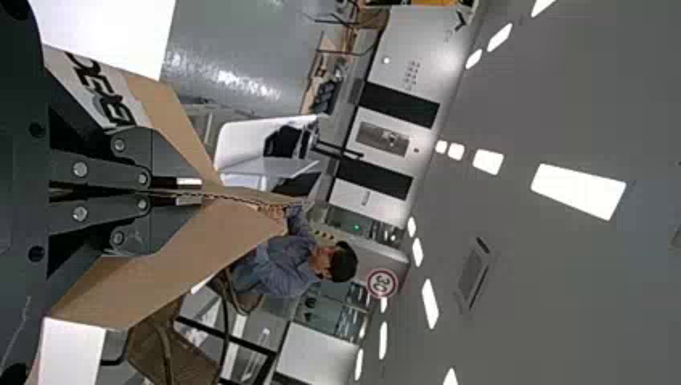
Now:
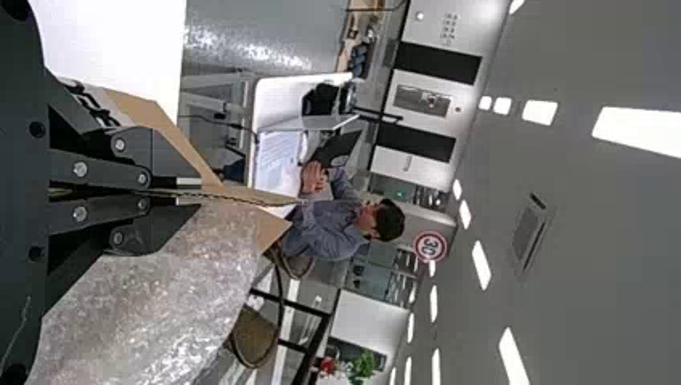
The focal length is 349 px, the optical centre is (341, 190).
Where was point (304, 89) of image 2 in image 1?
[267, 130]
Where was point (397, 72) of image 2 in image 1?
[361, 110]
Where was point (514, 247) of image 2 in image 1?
[461, 288]
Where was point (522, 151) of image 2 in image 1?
[472, 196]
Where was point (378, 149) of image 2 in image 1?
[338, 182]
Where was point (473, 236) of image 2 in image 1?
[423, 275]
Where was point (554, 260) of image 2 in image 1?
[496, 303]
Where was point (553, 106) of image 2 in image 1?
[499, 158]
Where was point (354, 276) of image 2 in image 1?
[305, 308]
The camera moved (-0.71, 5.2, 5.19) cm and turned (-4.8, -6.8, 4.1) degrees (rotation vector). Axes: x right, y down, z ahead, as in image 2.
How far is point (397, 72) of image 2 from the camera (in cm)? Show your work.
Match in image 1: (361, 110)
Lens distortion: small
Corrected for the turn = (361, 110) rotated by (4.8, 6.8, -4.1) degrees = (397, 74)
Shift in y = 74 - 72 = 2 px, too small to triangulate
Estimated depth: about 975.0 cm
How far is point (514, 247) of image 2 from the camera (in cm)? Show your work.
Match in image 1: (461, 288)
Lens distortion: small
Corrected for the turn = (461, 288) rotated by (4.8, 6.8, -4.1) degrees = (513, 251)
Shift in y = 251 - 247 = 4 px, too small to triangulate
Estimated depth: about 424.4 cm
